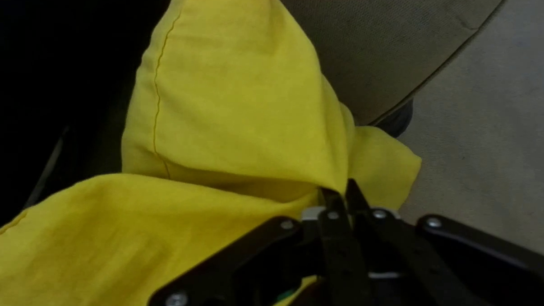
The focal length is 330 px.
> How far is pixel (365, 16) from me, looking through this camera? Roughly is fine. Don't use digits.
thirty-nine centimetres
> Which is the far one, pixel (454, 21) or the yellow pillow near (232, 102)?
pixel (454, 21)
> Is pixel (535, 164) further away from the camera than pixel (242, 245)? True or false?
true
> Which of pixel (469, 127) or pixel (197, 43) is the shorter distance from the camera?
pixel (197, 43)
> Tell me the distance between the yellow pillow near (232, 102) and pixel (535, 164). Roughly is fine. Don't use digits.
one hundred forty centimetres
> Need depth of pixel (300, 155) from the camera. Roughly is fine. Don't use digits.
seventeen centimetres
